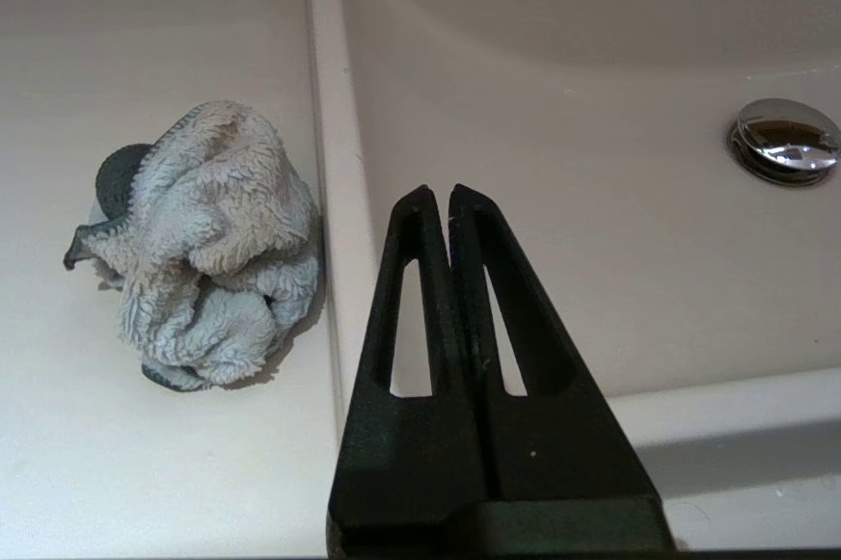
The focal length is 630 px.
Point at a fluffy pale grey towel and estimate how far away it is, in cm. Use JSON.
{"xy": [207, 241], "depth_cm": 21.1}
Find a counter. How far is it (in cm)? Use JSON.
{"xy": [58, 72], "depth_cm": 39.9}
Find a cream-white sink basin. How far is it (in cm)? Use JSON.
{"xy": [637, 72], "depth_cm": 42.0}
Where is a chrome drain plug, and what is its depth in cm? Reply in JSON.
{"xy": [786, 139], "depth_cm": 35.9}
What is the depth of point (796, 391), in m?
0.18
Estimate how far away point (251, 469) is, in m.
0.23
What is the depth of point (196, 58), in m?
0.41
